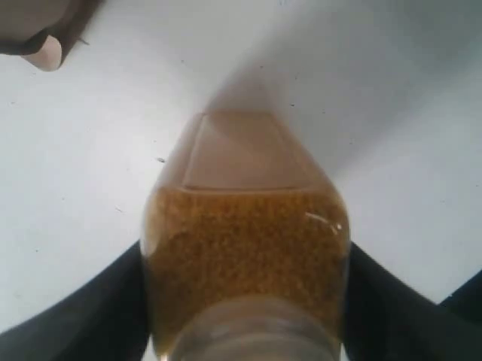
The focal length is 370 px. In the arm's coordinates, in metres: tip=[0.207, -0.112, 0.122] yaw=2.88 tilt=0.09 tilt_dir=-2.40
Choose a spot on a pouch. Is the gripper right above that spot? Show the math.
Pouch: at (45, 31)
Spot straight below the gripper: (234, 166)
Gap right in the image: about -0.084 m
Gap up in the image: about 0.074 m
Image right, in the arm's axes = (cos(yaw), sin(yaw)) = (cos(2.88), sin(2.88)) = (-0.966, 0.259)
Image up, in the arm's axes = (-sin(yaw), cos(yaw)) = (-0.259, -0.966)
Move = gap right * image right + gap up * image up = -0.084 * (-0.966, 0.259) + 0.074 * (-0.259, -0.966) = (0.062, -0.093) m
New position = tip + move = (0.207, -0.112) + (0.062, -0.093) = (0.269, -0.205) m
Distance to move = sqrt(0.062^2 + (-0.093)^2) = 0.112 m
Lined up (within 0.02 m)? 0.112 >= 0.02, so no
